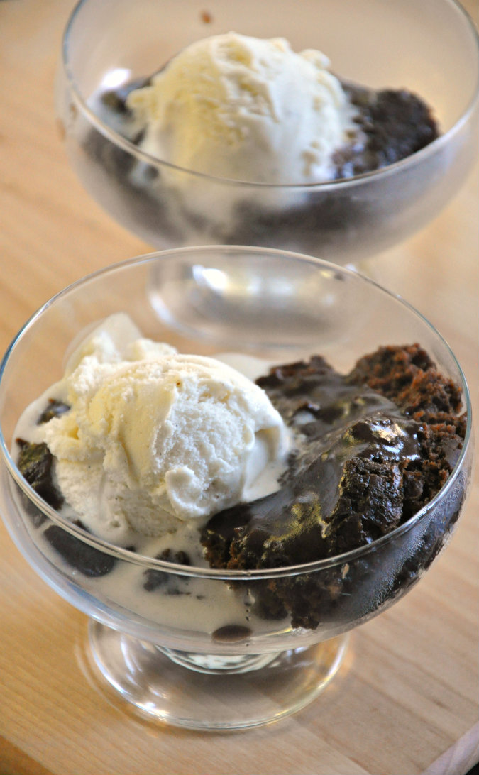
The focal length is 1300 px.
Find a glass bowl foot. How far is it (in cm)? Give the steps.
Location: (212, 681)
Opposite edges: (96, 667), (324, 685)
Size in pixels = sqrt((324 - 96)^2 + (685 - 667)^2) = 229 px
Physical size: about 5.6 cm
Depth = focal length * physical size / size in pixels = 1300 * 5.6 / 229 = 31.8 cm
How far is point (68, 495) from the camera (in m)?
0.299
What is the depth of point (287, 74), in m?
0.402
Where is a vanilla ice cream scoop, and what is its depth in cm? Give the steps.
Location: (157, 433)
Opposite edges: (40, 426), (284, 449)
Size in pixels = sqrt((284 - 40)^2 + (449 - 426)^2) = 245 px
Physical size: about 5.7 cm
Depth = focal length * physical size / size in pixels = 1300 * 5.7 / 245 = 30.2 cm
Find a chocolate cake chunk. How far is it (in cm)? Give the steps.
Location: (345, 477)
Opposite edges: (257, 612), (427, 354)
Size in pixels = sqrt((427 - 257)^2 + (612 - 354)^2) = 309 px
Physical size: about 6.9 cm
Depth = focal length * physical size / size in pixels = 1300 * 6.9 / 309 = 29.0 cm
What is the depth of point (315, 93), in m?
0.407
